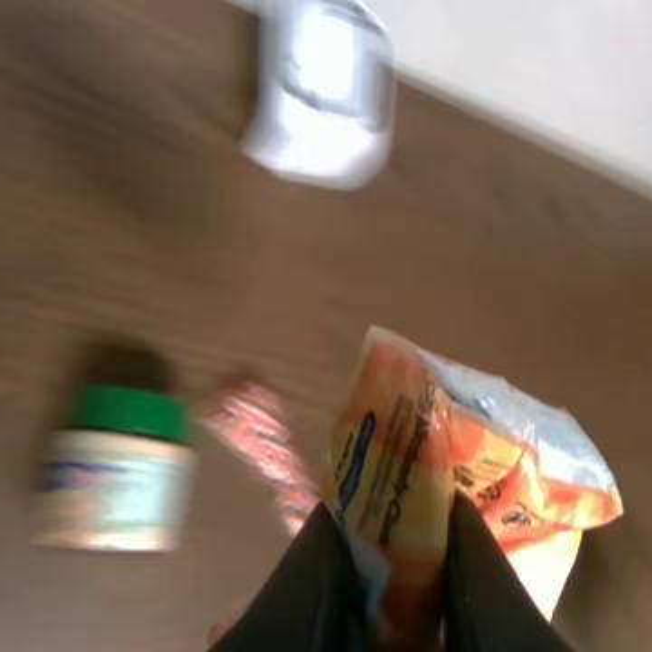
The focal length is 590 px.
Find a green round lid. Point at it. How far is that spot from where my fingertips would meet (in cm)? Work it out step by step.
Where the fingertips would meet: at (375, 535), depth ~ 9.5 cm
Green round lid: at (113, 408), depth ~ 31.4 cm
Ahead = object depth - fingertip depth = 31.4 - 9.5 = 21.9 cm
Right of the fingertips ~ -14.3 cm
Down from the fingertips ~ 1.0 cm
Total distance = sqrt(ahead**2 + right**2 + down**2) = sqrt(21.9**2 + (-14.3)**2 + 1.0**2) = 26.2 cm
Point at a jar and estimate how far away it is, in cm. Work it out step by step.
Position in the image: (120, 462)
Opposite edges: (107, 549), (127, 389)
Apparent size = sqrt((127 - 107)**2 + (549 - 389)**2) = 161 px
True size ~ 8.2 cm
Distance = focal length * true size / apparent size = 590 * 8.2 / 161 = 30.0 cm
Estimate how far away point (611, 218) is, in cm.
76.9
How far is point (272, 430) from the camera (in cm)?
42.8
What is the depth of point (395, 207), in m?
0.552
